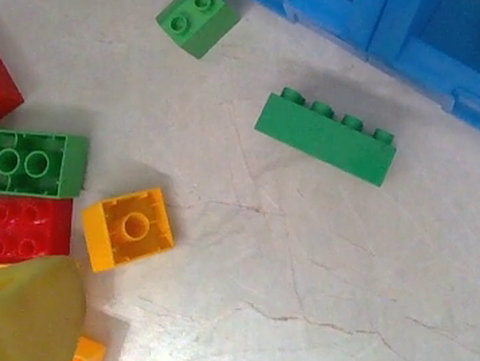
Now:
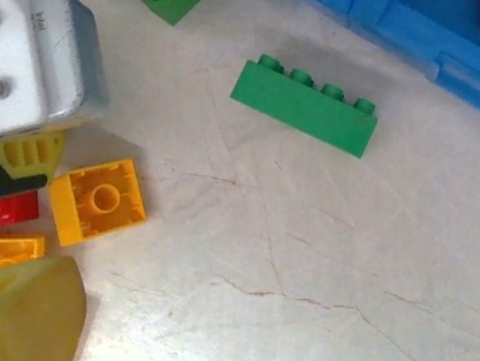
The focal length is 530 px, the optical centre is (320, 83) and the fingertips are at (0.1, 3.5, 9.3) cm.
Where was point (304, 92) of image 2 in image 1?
[324, 123]
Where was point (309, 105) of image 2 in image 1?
[330, 136]
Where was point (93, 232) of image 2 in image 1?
[124, 258]
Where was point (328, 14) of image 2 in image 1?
[347, 48]
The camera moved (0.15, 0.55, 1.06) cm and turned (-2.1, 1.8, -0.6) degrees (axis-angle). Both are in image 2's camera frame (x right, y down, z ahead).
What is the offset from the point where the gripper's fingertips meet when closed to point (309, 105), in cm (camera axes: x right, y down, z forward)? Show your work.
In image 1: (330, 136)
Lens distortion: small
With the camera's turn undone = (330, 136) rotated by (2.1, -1.8, 0.6) degrees = (313, 116)
Shift in y = 116 - 105 = 11 px
Pixels from centre = 116 - 83 = 33 px
Depth = (focal length × move down - pixels from centre × move ahead) / shift = (530 × 0.55 - 33 × 1.06) / 11 = (291.5 - 34.98) / 11 = 256.52 / 11 = 23.3 cm
Right of the camera = (x - centre x) × depth / focal length = (309 - 320) × 23.3 / 530 = -0.5 cm
Down from the camera = (y - centre y) × depth / focal length = (105 - 83) × 23.3 / 530 = 1.0 cm
From the fingertips = (right, down, depth) - fingertips = (-0.5, 1.0, 23.3) - (0.1, 3.5, 9.3) = (-0.6, -2.5, 14.0) cm
Between the fingers? no
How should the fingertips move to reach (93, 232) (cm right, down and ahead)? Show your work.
In image 1: (124, 258)
Lens distortion: small, but there's too little parallax to triangulate reliably
Estimated depth ≈ 23.6 cm
Right of the camera = (x - centre x) × depth / focal length = (93 - 320) × 23.6 / 530 = -10.1 cm
Down from the camera = (y - centre y) × depth / focal length = (232 - 83) × 23.6 / 530 = 6.6 cm
From the fingertips = (right, down, depth) - fingertips = (-10.1, 6.6, 23.6) - (0.1, 3.5, 9.3) = (-10.2, 3.1, 14.3) cm
Between the fingers? no
